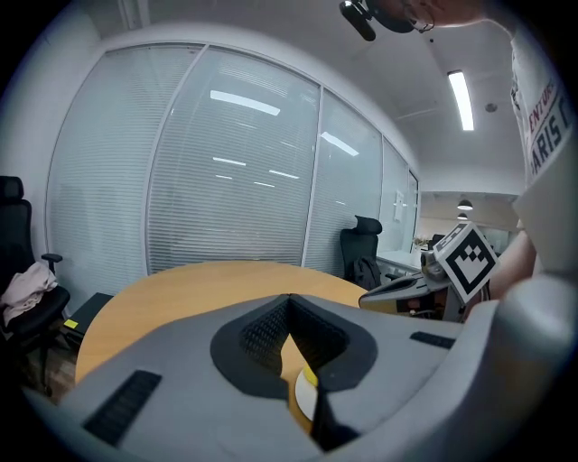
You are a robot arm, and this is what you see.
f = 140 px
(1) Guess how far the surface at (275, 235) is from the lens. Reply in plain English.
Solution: It's 927 mm away.
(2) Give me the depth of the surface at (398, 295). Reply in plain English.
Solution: About 133 mm from the camera.
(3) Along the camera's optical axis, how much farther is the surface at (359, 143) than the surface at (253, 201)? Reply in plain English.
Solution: Around 380 mm, I think.
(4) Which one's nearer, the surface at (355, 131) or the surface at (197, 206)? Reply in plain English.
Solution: The closer one is the surface at (197, 206).
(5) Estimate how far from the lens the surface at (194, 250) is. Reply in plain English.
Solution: 711 mm or so.
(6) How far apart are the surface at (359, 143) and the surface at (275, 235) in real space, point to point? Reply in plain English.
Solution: I'd say 1308 mm.
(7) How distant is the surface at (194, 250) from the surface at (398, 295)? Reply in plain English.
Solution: My estimate is 906 mm.
